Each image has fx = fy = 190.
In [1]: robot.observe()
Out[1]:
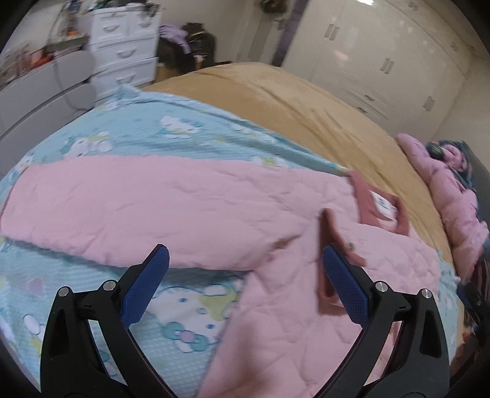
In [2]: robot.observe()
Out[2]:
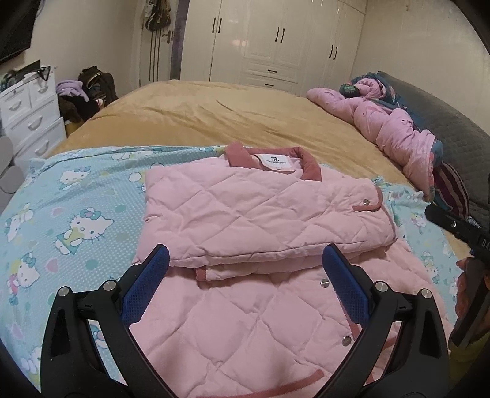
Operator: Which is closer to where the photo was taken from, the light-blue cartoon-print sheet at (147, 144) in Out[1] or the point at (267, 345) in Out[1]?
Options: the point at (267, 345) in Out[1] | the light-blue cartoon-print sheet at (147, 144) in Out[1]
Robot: the point at (267, 345) in Out[1]
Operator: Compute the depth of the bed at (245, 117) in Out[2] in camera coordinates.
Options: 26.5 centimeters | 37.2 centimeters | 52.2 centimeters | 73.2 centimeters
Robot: 73.2 centimeters
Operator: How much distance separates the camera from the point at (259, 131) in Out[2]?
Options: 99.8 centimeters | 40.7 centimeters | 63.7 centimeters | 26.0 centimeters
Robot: 63.7 centimeters
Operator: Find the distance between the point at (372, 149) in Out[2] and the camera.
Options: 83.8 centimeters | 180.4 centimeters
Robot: 83.8 centimeters
